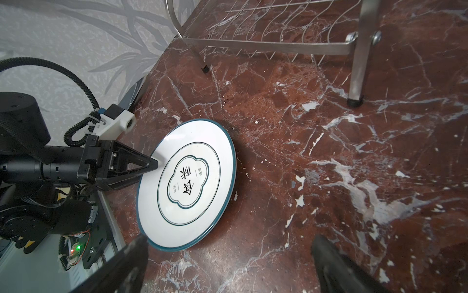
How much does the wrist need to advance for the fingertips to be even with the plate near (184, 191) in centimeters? 15.3 cm
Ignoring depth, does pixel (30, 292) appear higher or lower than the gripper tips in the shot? Lower
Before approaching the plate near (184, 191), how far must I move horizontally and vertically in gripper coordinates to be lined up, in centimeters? 6.9 cm to the left / 9.7 cm down
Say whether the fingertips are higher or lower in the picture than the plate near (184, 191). Lower
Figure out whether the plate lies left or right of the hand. Left
